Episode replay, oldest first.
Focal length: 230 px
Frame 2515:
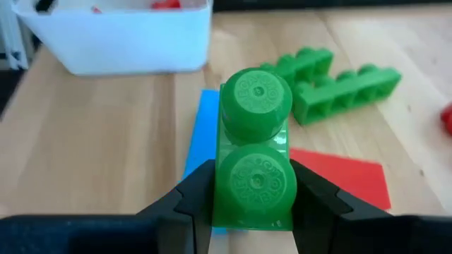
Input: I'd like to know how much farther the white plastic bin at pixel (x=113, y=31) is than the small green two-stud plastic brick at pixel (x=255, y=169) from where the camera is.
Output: 15.7 cm
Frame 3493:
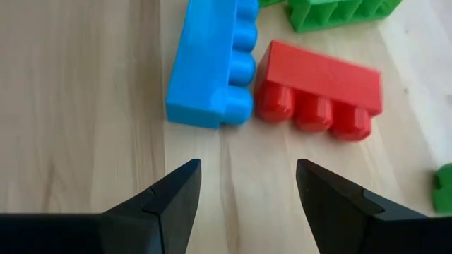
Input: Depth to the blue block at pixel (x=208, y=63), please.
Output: 16.0 cm
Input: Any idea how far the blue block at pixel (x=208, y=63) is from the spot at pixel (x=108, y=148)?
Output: 9.2 cm
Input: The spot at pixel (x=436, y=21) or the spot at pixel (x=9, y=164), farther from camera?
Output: the spot at pixel (x=436, y=21)
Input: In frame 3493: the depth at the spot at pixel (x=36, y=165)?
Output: 14.8 cm
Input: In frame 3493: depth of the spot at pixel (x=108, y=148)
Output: 16.0 cm
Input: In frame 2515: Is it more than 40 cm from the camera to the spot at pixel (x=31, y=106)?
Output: no
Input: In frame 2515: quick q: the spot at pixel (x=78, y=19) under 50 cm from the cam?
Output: yes
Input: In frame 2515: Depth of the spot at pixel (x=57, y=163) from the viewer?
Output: 21.5 cm
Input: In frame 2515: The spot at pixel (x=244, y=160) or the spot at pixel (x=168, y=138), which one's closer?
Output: the spot at pixel (x=244, y=160)
